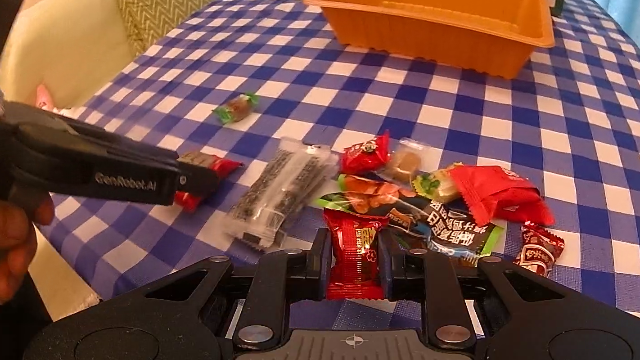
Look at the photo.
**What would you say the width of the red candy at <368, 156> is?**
2.2 centimeters

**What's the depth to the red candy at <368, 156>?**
23.9 centimeters

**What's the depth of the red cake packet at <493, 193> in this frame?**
19.3 centimeters

